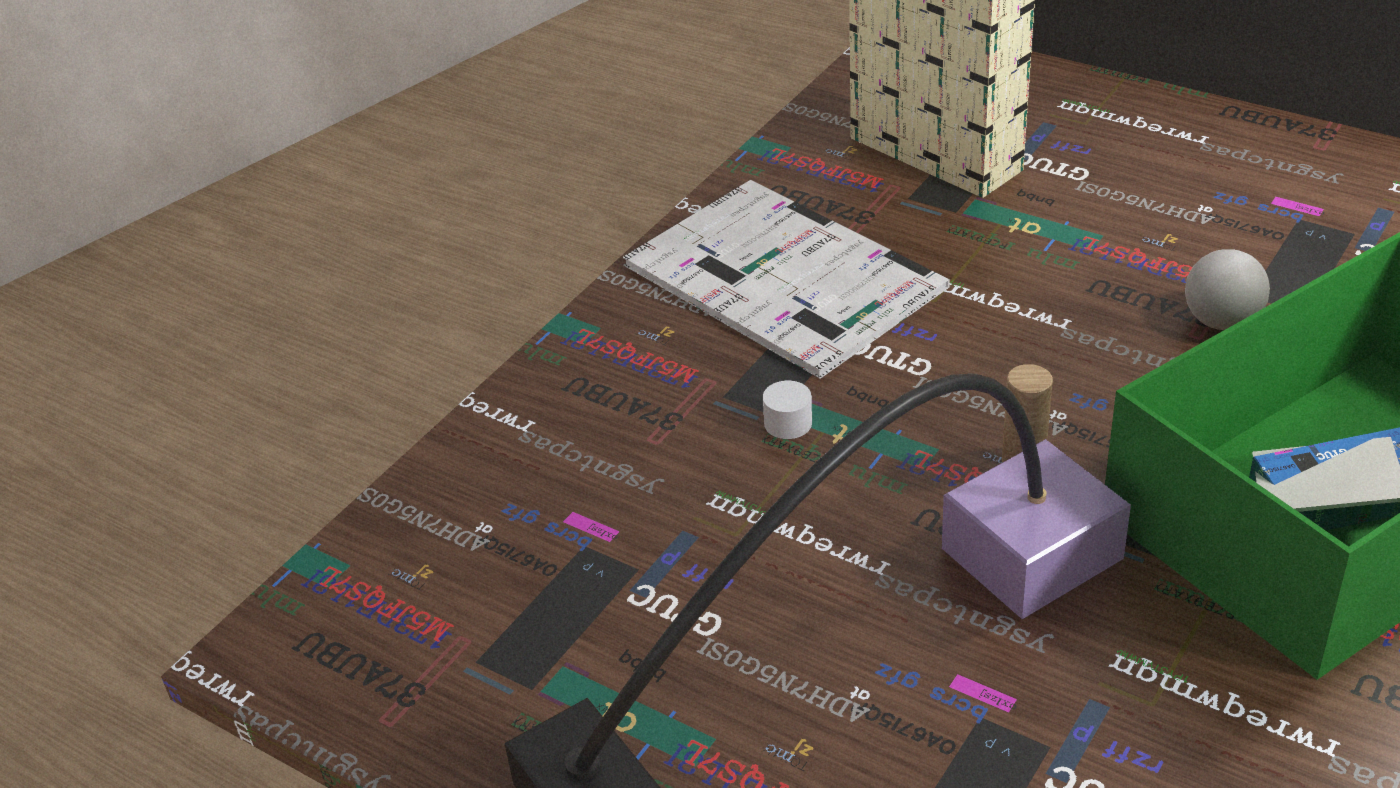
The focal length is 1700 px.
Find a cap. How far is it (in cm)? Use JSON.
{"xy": [787, 409], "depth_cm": 133.2}
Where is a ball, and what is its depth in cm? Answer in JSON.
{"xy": [1226, 288], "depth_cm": 137.1}
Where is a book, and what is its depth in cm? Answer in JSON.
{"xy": [786, 276], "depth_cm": 149.7}
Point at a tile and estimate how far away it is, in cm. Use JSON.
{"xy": [1342, 479], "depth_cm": 119.6}
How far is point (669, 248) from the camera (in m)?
1.54
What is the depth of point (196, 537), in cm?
261.0
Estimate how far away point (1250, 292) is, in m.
1.37
